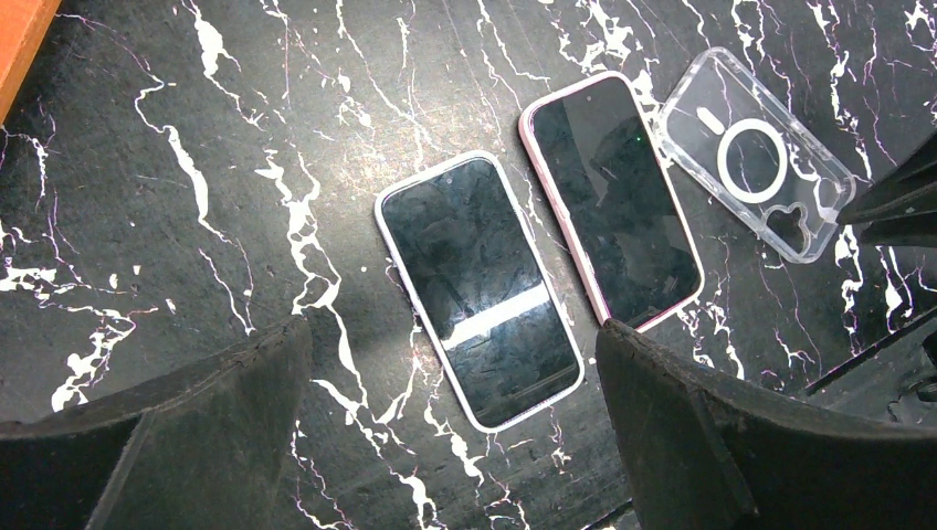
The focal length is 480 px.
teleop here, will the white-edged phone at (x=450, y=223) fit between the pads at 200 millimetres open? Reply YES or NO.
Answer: YES
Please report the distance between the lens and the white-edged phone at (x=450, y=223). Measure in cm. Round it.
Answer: Estimated at 26 centimetres.
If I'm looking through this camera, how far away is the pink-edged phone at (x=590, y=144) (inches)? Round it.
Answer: Close to 11 inches.
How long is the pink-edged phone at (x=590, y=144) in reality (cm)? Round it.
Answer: Maybe 15 centimetres.
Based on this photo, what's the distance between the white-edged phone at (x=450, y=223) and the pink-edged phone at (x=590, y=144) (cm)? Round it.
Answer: That's roughly 10 centimetres.
